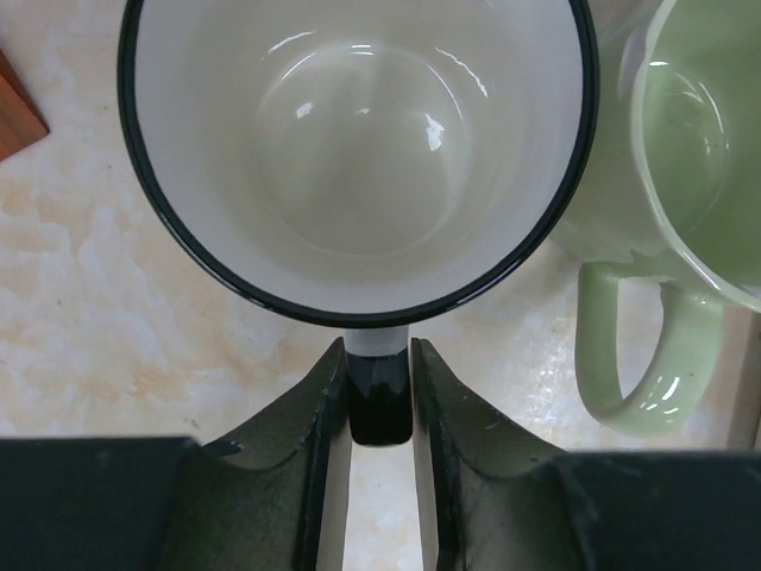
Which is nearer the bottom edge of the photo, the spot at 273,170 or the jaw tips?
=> the jaw tips
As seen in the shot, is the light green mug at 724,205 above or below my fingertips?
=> above
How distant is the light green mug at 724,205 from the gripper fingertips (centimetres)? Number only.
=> 13.0
